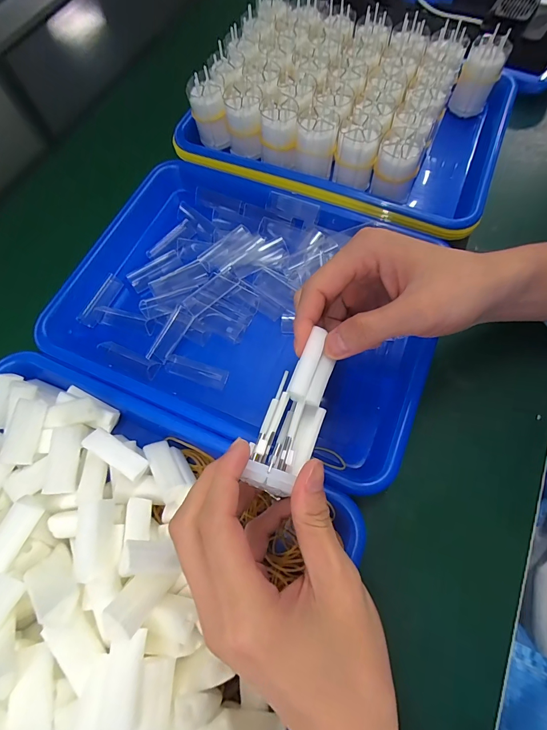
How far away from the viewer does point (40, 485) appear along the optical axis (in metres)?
0.247

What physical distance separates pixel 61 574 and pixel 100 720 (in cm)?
7.5

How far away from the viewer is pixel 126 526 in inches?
9.31

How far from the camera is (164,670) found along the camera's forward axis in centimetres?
19.9

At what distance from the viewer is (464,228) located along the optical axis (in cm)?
32.2

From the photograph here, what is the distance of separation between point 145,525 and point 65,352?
0.165 m

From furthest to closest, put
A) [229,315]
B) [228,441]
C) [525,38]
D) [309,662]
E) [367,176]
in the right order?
1. [525,38]
2. [367,176]
3. [229,315]
4. [228,441]
5. [309,662]

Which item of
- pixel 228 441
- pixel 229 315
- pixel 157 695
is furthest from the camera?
pixel 229 315

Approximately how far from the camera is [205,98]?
346 mm

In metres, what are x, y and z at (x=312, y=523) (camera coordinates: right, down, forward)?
(0.020, 0.081, 0.180)

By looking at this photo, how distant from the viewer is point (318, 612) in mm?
162

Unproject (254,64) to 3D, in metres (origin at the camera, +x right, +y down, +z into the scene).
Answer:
(-0.019, -0.312, 0.360)

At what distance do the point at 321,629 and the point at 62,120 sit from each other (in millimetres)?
1620

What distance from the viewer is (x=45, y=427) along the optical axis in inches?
10.53

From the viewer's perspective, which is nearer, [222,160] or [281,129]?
[281,129]

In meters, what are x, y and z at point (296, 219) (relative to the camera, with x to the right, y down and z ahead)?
(0.024, -0.146, 0.350)

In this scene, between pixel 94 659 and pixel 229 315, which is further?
pixel 229 315

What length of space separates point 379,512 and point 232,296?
0.734ft

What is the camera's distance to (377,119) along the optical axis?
0.326 m

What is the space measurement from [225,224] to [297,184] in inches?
3.33

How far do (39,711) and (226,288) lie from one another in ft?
0.996

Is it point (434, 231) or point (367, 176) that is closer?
point (434, 231)

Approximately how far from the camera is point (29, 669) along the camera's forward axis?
0.207 meters
